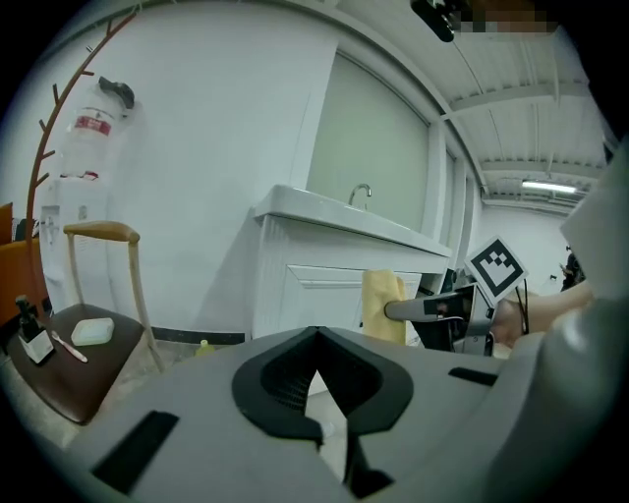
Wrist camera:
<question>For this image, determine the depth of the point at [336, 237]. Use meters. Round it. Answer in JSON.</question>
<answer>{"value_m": 0.33}</answer>
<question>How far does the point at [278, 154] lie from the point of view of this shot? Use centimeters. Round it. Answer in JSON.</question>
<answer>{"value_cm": 67}</answer>
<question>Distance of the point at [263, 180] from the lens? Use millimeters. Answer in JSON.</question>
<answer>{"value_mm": 666}</answer>
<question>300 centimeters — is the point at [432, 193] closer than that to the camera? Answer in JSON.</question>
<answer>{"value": true}</answer>
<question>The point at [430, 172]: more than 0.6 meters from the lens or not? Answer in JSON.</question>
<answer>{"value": true}</answer>
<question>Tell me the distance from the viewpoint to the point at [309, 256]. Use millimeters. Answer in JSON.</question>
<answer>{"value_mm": 311}</answer>
